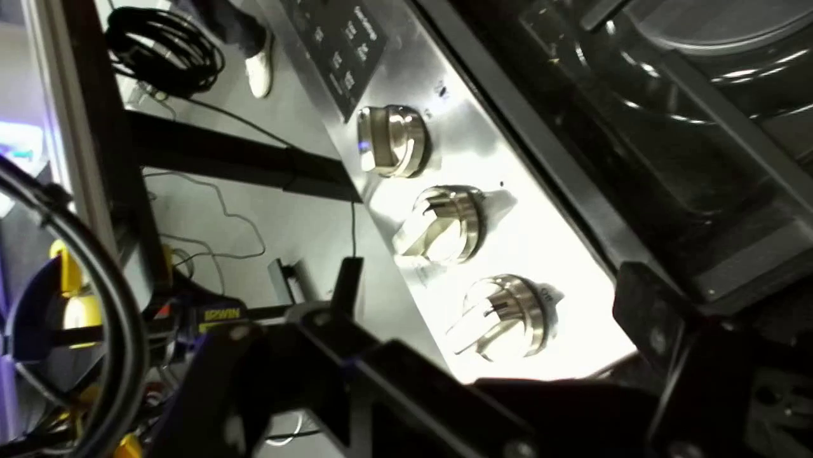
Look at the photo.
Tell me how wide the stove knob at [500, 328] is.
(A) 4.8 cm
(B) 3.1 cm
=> (A) 4.8 cm
